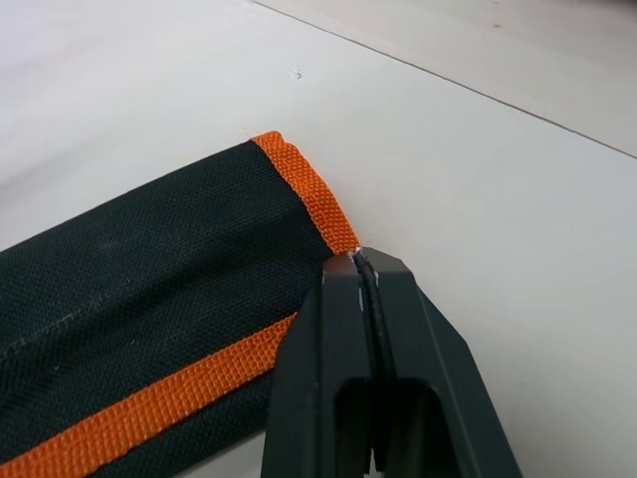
(1) Give the 3D distance separating the spot at (36, 289) and the spot at (446, 66).
1. 37.9 cm
2. 4.2 cm
3. 8.7 cm
4. 18.1 cm
Solution: 4
(2) The spot at (446, 66) is how far from the camera?
1. 78.0 cm
2. 161.8 cm
3. 18.1 cm
4. 37.6 cm
Solution: 3
(3) distance from camera to the spot at (36, 289)?
1. 9.7 cm
2. 5.2 cm
Solution: 1
(4) Say the depth of the spot at (105, 237).
1. 5.8 cm
2. 3.2 cm
3. 19.2 cm
4. 10.5 cm
Solution: 4
(5) Can you tell how far the spot at (217, 243) is from the camera?
1. 5.8 cm
2. 10.2 cm
3. 17.9 cm
Solution: 2
(6) How far from the camera would you say the spot at (25, 385) is?
1. 4.7 cm
2. 16.4 cm
3. 8.8 cm
4. 30.6 cm
Solution: 3
(7) How far is the spot at (77, 164) from where the picture was taken?
1. 8.9 cm
2. 15.7 cm
Solution: 2
